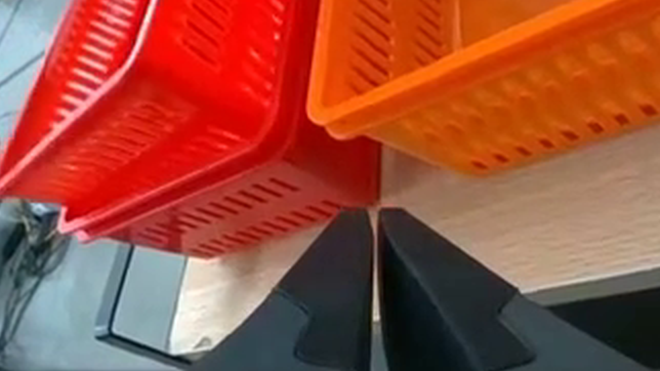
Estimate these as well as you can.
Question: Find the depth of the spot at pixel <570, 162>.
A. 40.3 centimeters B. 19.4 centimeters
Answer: B.

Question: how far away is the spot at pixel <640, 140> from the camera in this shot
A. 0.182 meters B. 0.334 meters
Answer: A.

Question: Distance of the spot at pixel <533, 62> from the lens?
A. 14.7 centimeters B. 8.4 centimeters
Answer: A.

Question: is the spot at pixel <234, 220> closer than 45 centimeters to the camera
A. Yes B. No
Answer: A.

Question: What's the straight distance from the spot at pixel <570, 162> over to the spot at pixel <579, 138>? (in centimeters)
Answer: 0.9 centimeters

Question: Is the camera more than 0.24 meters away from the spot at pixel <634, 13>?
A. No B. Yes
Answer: A.

